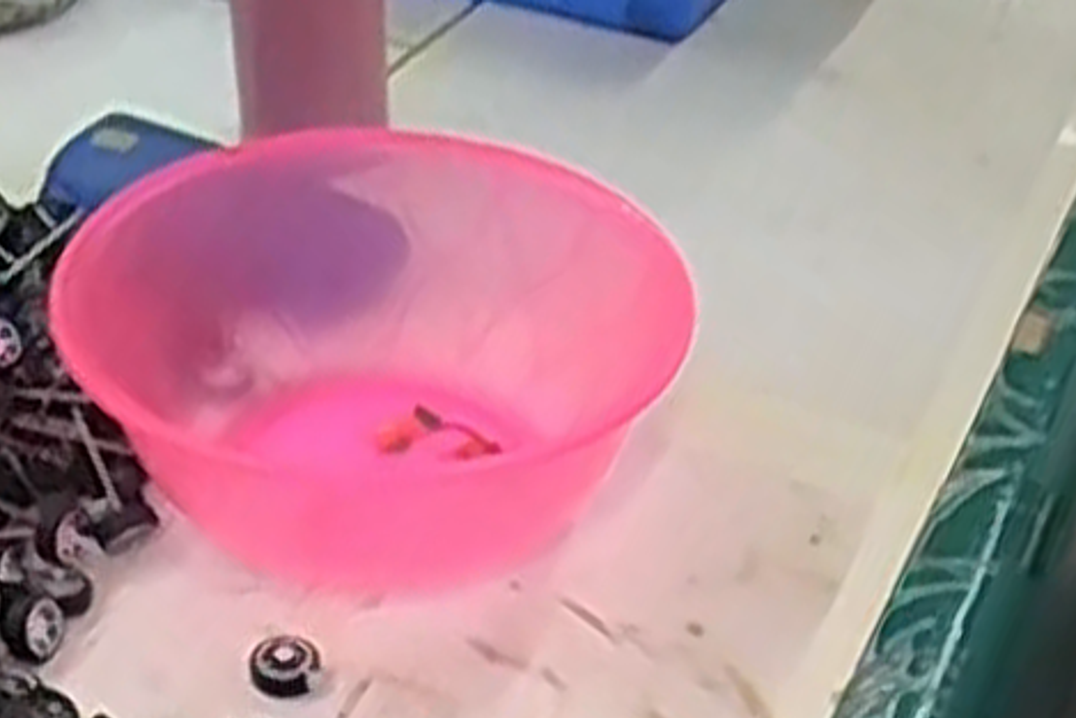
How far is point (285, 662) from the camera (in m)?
0.529
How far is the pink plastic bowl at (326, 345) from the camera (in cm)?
61.4
